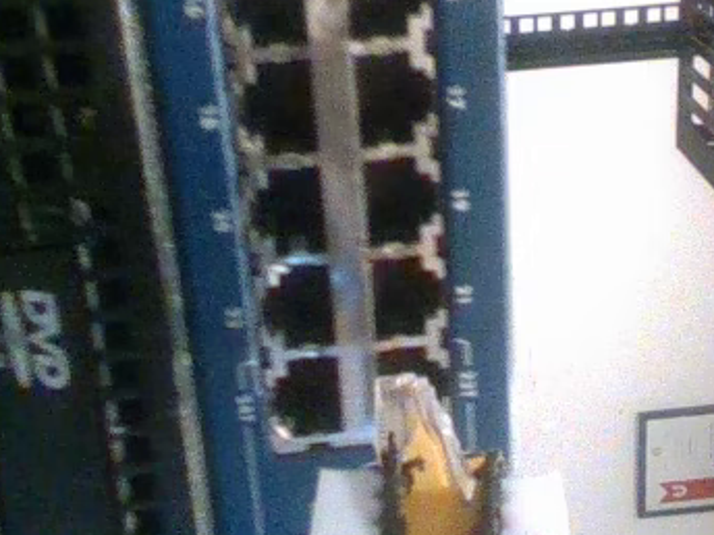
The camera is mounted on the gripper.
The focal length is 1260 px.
The blue switch @ (171, 44) or the spot at (698, 227): which one is farther away from the camera? Use a full sentence. Comparing the spot at (698, 227) and the blue switch @ (171, 44), the more distant object is the spot at (698, 227).
From the viewpoint of this shot, is the spot at (621, 451) under 6 ft away? No.
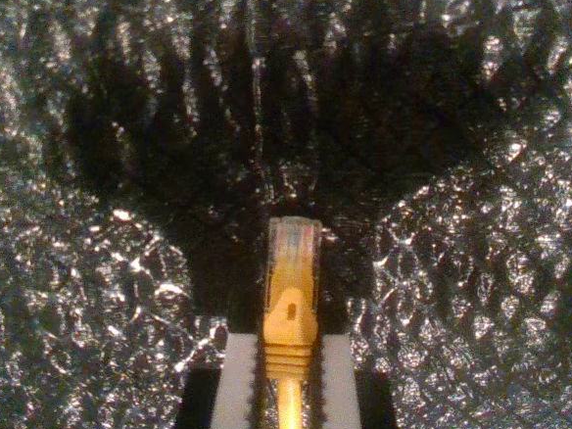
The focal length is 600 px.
The black bubble mat @ (484, 281) or the spot at (55, 56): which one is farther away from the camera? Use a full sentence. Comparing the spot at (55, 56) and the black bubble mat @ (484, 281), the more distant object is the black bubble mat @ (484, 281).
From the viewpoint of this shot, is the spot at (293, 243) under 0.3 ft away? No.
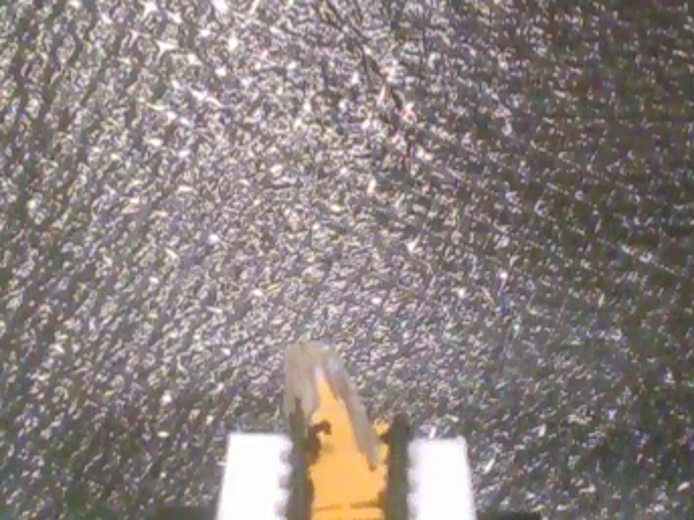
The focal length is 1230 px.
From the viewpoint of this shot, is the shiny black bubbly mat @ (304, 23) under 0.6 ft away? No.
